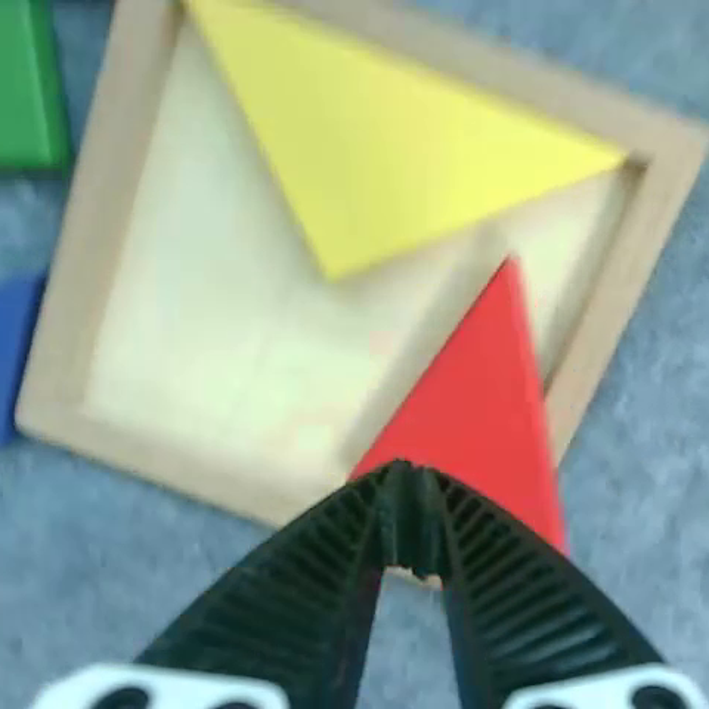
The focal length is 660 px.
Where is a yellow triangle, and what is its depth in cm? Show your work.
Location: (389, 154)
Edge pixels: (324, 272), (413, 60)
Apparent size = √((413 - 324)² + (272 - 60)²) = 230 px
True size ≈ 4.6 cm
Depth = focal length × true size / apparent size = 660 × 4.6 / 230 = 13.2 cm
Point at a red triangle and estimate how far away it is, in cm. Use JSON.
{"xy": [471, 421], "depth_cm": 14.5}
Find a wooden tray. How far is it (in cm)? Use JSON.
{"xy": [198, 362], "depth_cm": 15.6}
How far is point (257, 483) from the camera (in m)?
0.155
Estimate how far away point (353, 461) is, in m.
0.160
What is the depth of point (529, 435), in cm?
14.3
